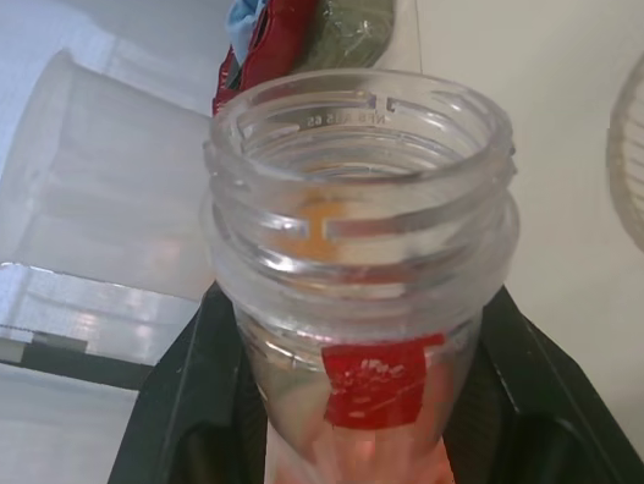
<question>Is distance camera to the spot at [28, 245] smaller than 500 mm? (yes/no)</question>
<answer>Yes</answer>
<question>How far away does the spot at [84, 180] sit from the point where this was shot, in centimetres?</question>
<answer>Approximately 32 cm</answer>
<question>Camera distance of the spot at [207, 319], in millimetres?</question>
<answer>Approximately 69 mm</answer>
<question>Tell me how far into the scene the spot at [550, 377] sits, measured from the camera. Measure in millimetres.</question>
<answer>Approximately 65 mm</answer>
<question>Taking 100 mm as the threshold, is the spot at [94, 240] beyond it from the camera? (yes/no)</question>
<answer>Yes</answer>
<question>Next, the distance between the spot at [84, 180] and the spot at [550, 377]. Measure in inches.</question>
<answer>Approximately 13 in</answer>
